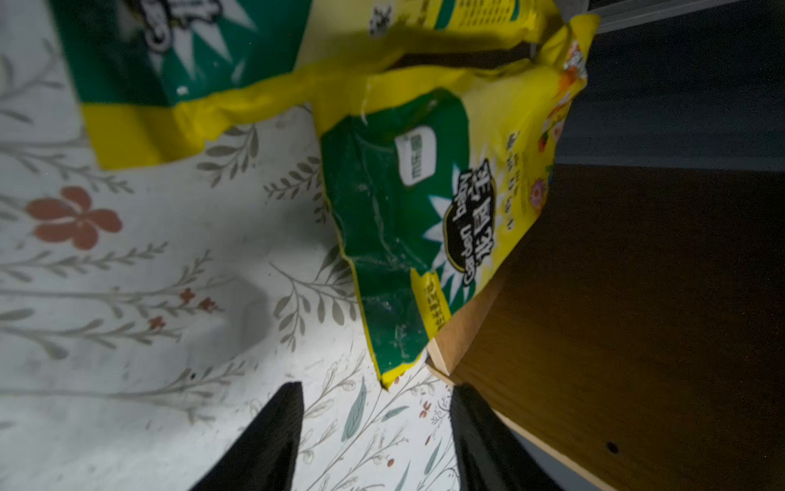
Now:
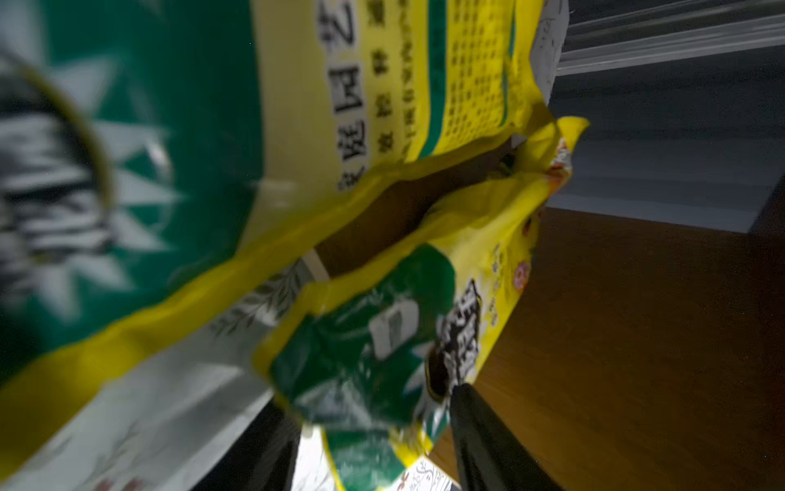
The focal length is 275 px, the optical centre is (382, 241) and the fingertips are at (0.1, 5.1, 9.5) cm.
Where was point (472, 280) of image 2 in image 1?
[486, 158]
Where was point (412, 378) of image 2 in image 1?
[431, 230]
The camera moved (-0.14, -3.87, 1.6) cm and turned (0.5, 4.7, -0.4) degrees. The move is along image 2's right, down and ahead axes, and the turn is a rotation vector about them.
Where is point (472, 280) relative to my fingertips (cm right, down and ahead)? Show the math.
Match in image 1: (486, 158)
Lens distortion: small, but non-square pixels can throw off triangulation
Depth ≈ 8.9 cm
Right of the camera = (x - centre x) * depth / focal length = (472 - 382) * 8.9 / 275 = 2.9 cm
Down from the camera = (y - centre y) * depth / focal length = (280 - 241) * 8.9 / 275 = 1.3 cm
From the fingertips = (right, down, depth) - fingertips = (2.9, 1.3, 8.9) - (0.1, 5.1, 9.5) = (2.8, -3.8, -0.6) cm
Between the fingers? no
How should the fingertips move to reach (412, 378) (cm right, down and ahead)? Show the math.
Match in image 1: (431, 230)
Lens distortion: small
Corrected for the turn = (431, 230) rotated by (-0.5, -4.7, 0.4) degrees = (408, 233)
Shift in y = 233 - 378 = -145 px
Pixels from centre = 233 - 241 = -8 px
Depth = (focal length * move down - pixels from centre * move ahead) / shift = (275 * (-3.87) - (-8) * 1.6) / (-145) = (-1064.25 - (-12.8)) / (-145) = -1051.45 / (-145) = 7.3 cm
Right of the camera ≈ 0.8 cm
Down from the camera ≈ 3.4 cm
From the fingertips = (right, down, depth) - fingertips = (0.8, 3.4, 7.3) - (0.1, 5.1, 9.5) = (0.7, -1.7, -2.2) cm
Between the fingers? no
